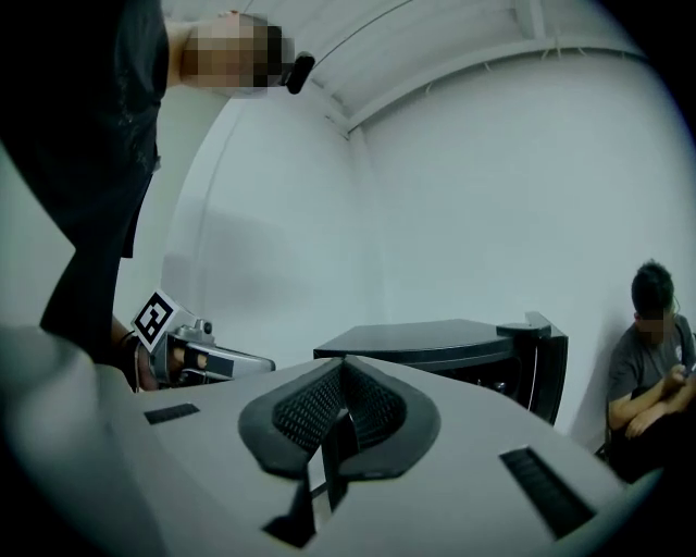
What depth would a depth sensor at the camera report for the point at (x=380, y=234)? A rough figure will do. Answer: 1089mm or so.
Depth ordering question: the point at (x=328, y=320) in front of the point at (x=223, y=270) relative to the camera? Answer: Nope.
which of the point at (x=324, y=207) and the point at (x=198, y=286) does the camera see from farther away Answer: The point at (x=324, y=207) is further.
what is distance between the point at (x=202, y=280) and the point at (x=223, y=270)
A rough figure will do. Answer: roughly 78mm
Work out whether the point at (x=202, y=280) or the point at (x=319, y=254) is the more distant one. Answer: Probably the point at (x=319, y=254).
If you stretched a string from the point at (x=319, y=254) straight to the point at (x=324, y=207), how long would it be? A rough figure will do. Answer: They're about 321mm apart.
Estimate the distance that separates the point at (x=198, y=286) and the point at (x=328, y=320). A rough figure will do. Answer: Estimated: 574mm.
